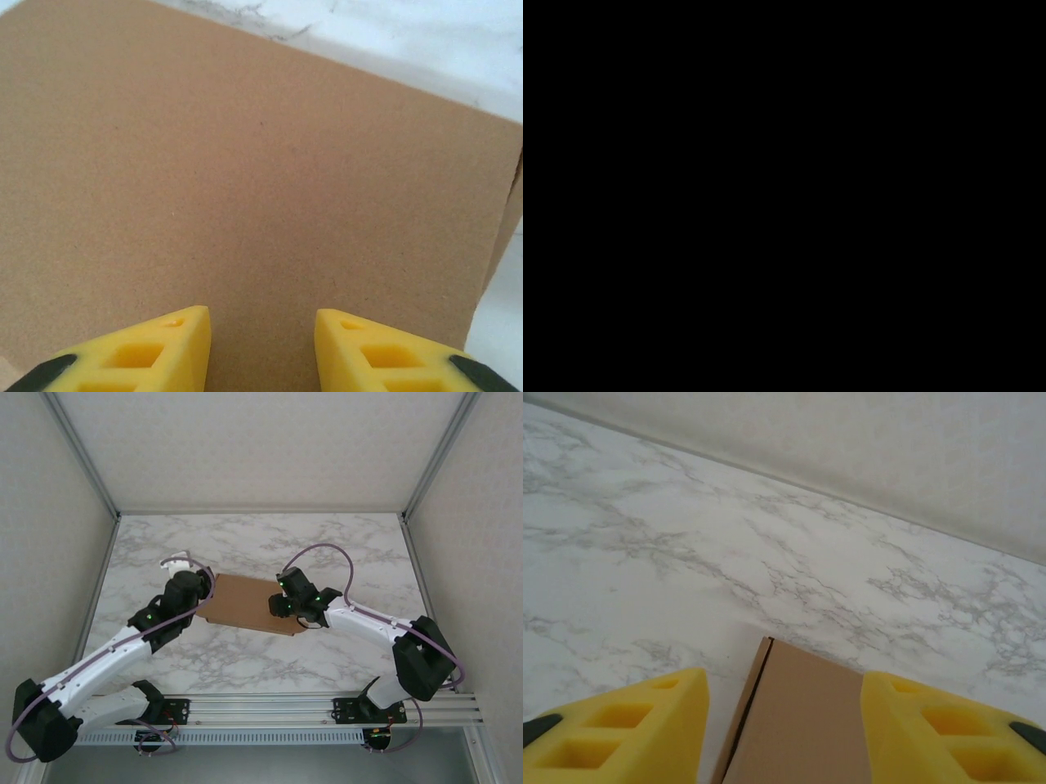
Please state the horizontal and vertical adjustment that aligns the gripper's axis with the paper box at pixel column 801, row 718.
14 mm to the right and 198 mm down
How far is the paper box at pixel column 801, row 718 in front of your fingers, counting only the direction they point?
About 143 mm
